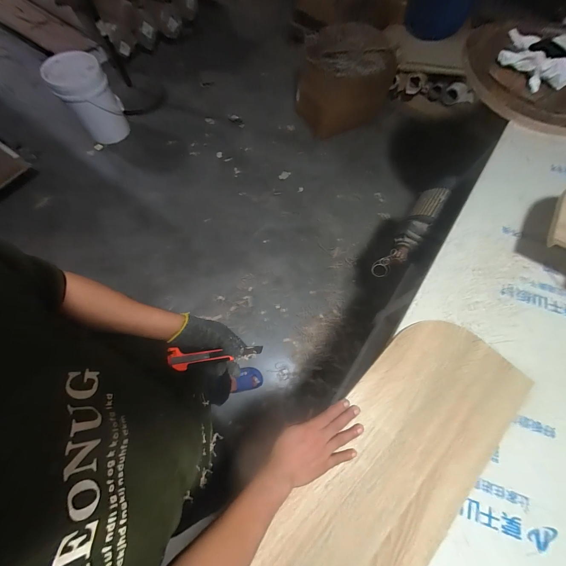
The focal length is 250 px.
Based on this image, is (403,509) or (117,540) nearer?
(117,540)

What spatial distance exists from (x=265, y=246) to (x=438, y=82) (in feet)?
6.754

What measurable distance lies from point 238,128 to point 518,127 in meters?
1.526

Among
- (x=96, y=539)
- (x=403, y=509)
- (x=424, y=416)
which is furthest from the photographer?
(x=424, y=416)

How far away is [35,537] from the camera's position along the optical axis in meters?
0.146

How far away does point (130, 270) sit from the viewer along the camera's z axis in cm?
133.1

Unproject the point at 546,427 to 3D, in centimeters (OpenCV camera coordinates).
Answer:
(48.3, 26.5, 46.4)

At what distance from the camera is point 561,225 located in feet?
1.656

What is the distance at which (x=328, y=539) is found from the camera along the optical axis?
14.92 inches

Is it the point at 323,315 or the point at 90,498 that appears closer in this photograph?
the point at 90,498

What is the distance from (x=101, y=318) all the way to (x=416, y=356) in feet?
1.775

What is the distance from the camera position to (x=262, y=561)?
361 millimetres

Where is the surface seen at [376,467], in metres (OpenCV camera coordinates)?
(0.154, 0.305, 0.418)

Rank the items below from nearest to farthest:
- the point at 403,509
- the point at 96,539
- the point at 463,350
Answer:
the point at 96,539 < the point at 403,509 < the point at 463,350

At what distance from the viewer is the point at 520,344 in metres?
0.518

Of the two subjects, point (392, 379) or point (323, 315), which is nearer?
point (392, 379)

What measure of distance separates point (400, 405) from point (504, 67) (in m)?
1.171

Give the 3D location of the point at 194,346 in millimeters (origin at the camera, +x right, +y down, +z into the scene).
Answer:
(-158, 114, 452)

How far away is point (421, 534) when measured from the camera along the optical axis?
38.7 cm

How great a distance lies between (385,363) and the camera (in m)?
0.475

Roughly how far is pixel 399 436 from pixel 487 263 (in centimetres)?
43.9

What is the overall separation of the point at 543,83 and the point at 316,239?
1033mm

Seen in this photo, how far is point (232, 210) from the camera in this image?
1.561m
